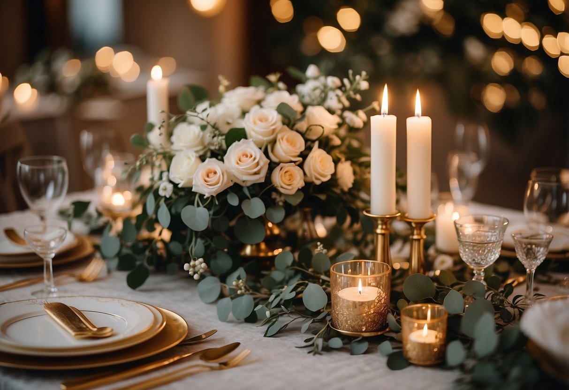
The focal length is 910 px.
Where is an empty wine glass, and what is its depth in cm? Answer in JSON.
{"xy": [531, 255], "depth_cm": 132.3}
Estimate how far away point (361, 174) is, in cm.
156.1
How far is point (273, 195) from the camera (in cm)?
142.6
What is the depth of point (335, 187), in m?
1.508
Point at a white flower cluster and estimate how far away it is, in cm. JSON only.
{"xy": [267, 136], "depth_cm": 140.8}
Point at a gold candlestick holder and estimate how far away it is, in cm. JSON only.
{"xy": [417, 243], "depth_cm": 139.3}
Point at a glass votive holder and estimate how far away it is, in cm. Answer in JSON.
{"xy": [360, 296], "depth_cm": 124.0}
